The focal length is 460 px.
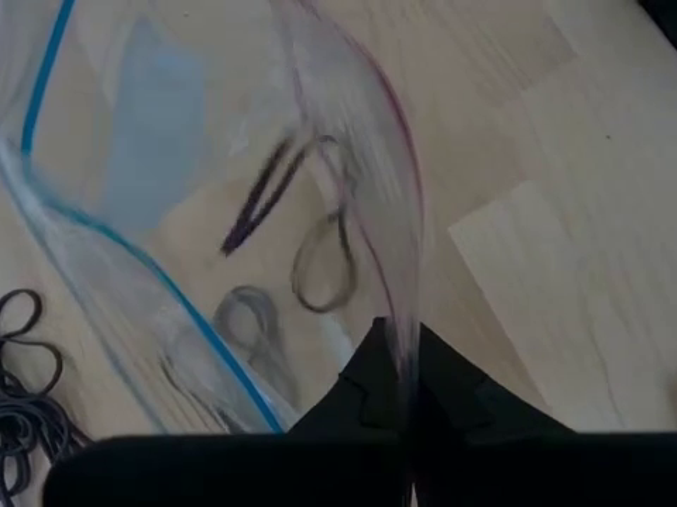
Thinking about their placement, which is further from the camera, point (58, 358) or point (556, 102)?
point (58, 358)

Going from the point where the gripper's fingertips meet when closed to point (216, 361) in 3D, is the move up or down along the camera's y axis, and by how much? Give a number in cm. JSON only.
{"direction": "down", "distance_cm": 3.5}

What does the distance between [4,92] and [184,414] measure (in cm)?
22.9

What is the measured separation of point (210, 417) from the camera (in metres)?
0.23

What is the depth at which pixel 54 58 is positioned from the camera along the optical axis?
0.28 m

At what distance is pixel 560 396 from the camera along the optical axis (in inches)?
7.25

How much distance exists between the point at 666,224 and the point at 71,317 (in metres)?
0.30

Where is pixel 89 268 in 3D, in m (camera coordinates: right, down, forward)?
(-0.140, 0.008, 0.264)

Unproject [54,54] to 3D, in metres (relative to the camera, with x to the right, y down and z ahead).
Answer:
(-0.170, -0.120, 0.283)

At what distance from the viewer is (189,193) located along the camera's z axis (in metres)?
0.25

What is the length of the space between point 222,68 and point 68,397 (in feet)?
0.66

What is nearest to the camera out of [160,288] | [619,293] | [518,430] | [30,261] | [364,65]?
[518,430]

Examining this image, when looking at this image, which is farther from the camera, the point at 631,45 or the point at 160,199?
the point at 160,199

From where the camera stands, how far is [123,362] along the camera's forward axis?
25.2 cm

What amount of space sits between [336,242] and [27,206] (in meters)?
0.20

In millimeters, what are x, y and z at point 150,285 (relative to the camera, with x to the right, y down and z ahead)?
(-101, 17, 250)

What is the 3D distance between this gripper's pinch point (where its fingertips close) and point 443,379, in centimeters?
3.6

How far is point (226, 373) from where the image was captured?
0.763 feet

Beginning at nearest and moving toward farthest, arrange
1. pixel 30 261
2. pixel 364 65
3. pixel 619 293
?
1. pixel 619 293
2. pixel 364 65
3. pixel 30 261

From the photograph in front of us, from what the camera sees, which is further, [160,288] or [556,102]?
[160,288]

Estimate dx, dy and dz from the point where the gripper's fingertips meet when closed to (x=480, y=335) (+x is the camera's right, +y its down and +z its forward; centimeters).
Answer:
(4.6, 1.6, 8.7)

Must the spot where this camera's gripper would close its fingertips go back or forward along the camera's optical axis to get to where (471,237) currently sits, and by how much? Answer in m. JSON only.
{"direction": "forward", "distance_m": 0.091}

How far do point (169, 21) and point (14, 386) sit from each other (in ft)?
0.74

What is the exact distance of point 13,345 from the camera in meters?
0.28

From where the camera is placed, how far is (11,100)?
0.953ft

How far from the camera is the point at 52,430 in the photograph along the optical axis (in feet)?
0.85

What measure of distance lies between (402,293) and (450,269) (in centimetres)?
2.4
